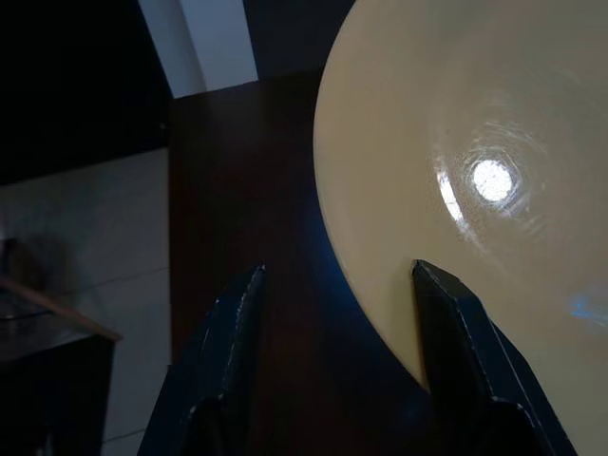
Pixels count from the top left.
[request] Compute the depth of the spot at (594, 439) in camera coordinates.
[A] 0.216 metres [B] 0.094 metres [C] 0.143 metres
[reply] [B]
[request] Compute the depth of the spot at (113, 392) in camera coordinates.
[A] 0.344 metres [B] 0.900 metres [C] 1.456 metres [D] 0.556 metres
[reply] [B]
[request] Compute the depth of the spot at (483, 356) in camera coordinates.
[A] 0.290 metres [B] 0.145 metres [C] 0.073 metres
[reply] [C]
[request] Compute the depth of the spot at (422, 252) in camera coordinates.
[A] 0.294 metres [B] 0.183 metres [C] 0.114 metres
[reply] [C]
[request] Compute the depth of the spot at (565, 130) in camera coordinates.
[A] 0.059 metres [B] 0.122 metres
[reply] [B]
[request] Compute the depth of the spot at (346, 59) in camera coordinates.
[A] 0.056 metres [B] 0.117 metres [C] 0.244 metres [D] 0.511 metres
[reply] [B]
